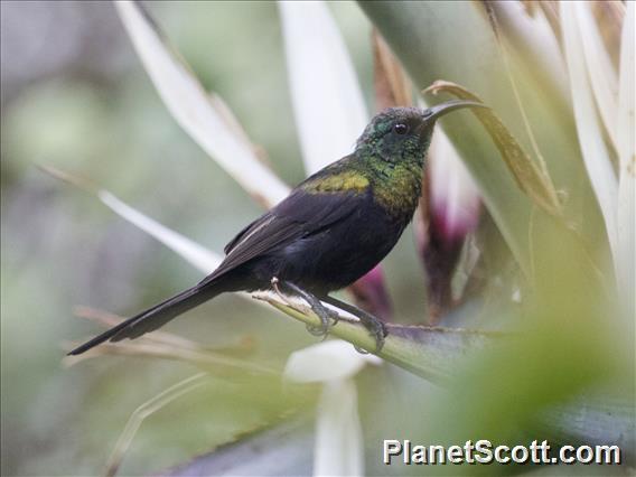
- Before I go further, how long is the bird @ <320, 227> (centimeters)? Answer in JSON.
- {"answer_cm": 15.5}
- depth from camera for the bird @ <320, 227>
Use centimeters. Answer in JSON.
- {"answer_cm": 45.7}
- distance camera the pale leaf blade @ <146, 223>
Use centimeters. Answer in JSON.
- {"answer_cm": 46.3}
